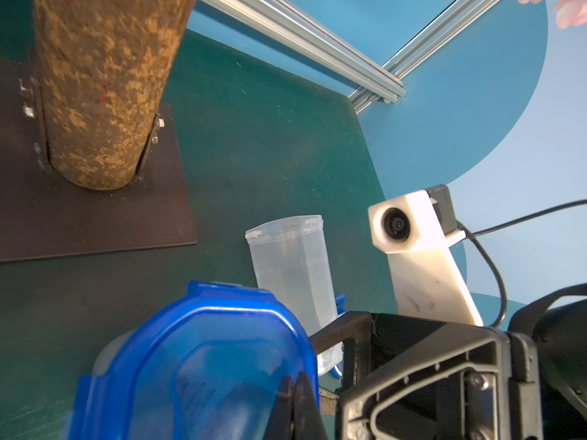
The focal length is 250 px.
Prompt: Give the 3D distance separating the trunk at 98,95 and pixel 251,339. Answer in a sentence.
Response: From the trunk at 98,95 to pixel 251,339 it is 125 mm.

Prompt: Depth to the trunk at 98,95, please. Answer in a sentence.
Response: The camera depth at the trunk at 98,95 is 119 mm.

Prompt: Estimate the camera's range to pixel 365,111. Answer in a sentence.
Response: Looking through the camera, pixel 365,111 is about 582 mm away.

